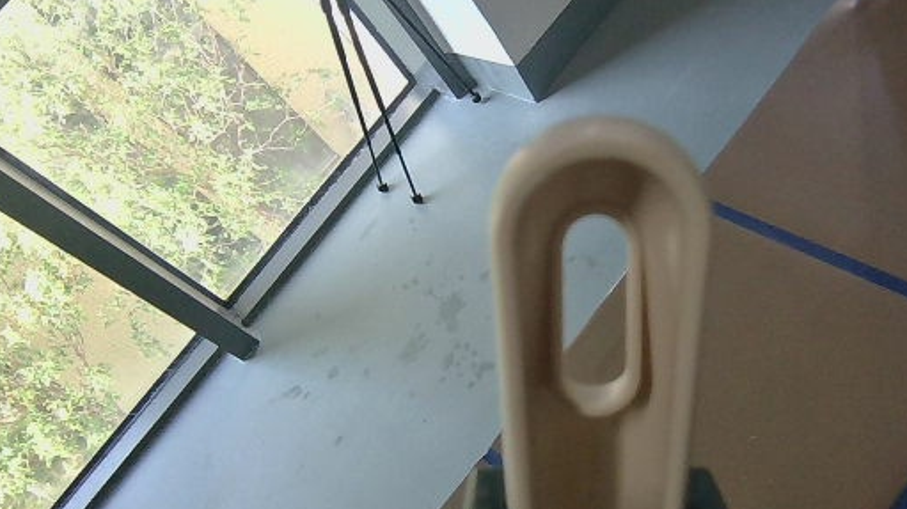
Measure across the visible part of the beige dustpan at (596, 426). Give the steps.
Physical size ≈ 2.8 cm
Edge pixels: (504, 426), (687, 426)
Size in the image = 687 − 504 = 183 px
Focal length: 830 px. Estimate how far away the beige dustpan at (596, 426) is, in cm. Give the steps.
Depth = focal length × physical size ÷ size in the image = 830 × 2.8 ÷ 183 = 12.7 cm
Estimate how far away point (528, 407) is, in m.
0.129
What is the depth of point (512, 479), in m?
0.133
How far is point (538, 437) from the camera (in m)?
0.134
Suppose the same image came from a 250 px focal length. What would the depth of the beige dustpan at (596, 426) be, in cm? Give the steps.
Depth = focal length × physical size ÷ size in the image = 250 × 2.8 ÷ 183 = 3.8 cm
